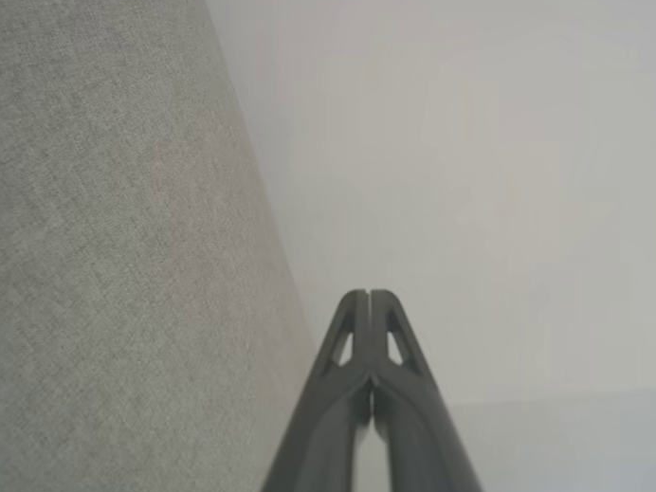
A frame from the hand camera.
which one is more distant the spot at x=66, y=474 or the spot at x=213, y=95 The spot at x=213, y=95
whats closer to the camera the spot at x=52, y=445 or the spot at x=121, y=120 The spot at x=52, y=445
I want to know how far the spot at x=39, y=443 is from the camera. 16.9 cm
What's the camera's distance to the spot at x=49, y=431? 17.3 cm
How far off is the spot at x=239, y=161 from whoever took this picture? 37.1 cm
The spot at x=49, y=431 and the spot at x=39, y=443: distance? 0.5 cm
